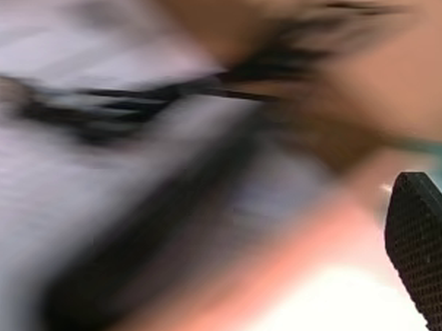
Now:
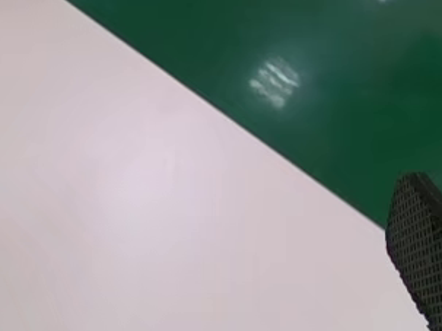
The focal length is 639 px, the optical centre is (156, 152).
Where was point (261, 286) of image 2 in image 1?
out of view
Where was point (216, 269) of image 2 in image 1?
out of view
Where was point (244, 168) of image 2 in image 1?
out of view
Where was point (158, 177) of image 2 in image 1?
out of view
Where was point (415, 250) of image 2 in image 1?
on the gripper
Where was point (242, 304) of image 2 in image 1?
out of view
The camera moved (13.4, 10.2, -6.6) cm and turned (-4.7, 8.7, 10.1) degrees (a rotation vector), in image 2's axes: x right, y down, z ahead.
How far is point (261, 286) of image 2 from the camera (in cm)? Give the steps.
In image 1: out of view, so can't triangulate
Estimated depth ≈ 29.3 cm
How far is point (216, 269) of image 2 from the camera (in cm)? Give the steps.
In image 1: out of view, so can't triangulate
Estimated depth ≈ 29.2 cm
